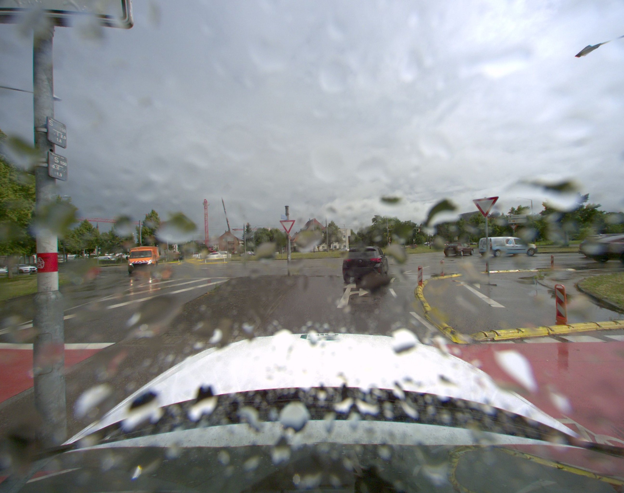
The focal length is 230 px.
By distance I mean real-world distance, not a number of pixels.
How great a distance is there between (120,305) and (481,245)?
26.8 m

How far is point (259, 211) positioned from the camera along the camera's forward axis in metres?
11.9

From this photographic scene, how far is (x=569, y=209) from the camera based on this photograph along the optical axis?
39.5 metres

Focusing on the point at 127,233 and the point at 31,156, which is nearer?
the point at 31,156

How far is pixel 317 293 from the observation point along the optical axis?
7.90 m

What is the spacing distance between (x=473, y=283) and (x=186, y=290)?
11.6m

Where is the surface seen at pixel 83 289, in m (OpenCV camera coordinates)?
(-1.94, 0.37, 1.95)

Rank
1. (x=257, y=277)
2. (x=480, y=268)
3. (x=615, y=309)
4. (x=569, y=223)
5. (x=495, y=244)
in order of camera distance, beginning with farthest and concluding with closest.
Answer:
(x=569, y=223)
(x=495, y=244)
(x=257, y=277)
(x=480, y=268)
(x=615, y=309)

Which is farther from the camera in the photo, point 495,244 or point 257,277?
point 495,244

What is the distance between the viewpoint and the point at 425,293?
305 inches

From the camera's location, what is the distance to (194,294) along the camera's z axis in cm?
877

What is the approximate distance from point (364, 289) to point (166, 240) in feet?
241

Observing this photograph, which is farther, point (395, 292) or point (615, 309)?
point (395, 292)

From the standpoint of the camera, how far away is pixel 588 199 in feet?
129

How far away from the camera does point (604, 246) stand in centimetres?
1312

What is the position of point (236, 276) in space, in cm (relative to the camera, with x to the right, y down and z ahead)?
(-423, 167, 1236)

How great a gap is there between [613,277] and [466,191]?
537 centimetres

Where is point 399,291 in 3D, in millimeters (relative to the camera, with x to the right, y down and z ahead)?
(2734, 1505, 7723)

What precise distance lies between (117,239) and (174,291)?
76135 millimetres

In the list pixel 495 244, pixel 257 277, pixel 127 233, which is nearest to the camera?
pixel 257 277

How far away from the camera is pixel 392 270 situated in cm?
886

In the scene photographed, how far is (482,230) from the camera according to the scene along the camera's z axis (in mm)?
59824

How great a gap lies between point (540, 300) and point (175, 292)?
11.3 meters
